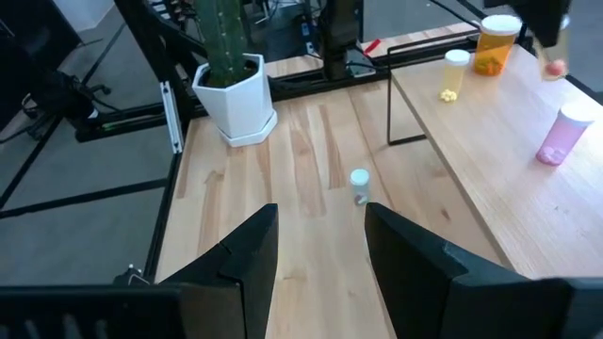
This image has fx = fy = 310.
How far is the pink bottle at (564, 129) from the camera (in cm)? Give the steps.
True span ≈ 2.7 cm
Endpoints: (554, 121), (577, 139)
Apparent span = sqrt((577 - 554)^2 + (139 - 121)^2) = 29 px
Distance = focal length * true span / apparent span = 310 * 2.7 / 29 = 28.9 cm
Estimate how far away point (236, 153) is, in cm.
62.1
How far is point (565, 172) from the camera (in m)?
0.301
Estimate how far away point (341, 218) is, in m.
0.478
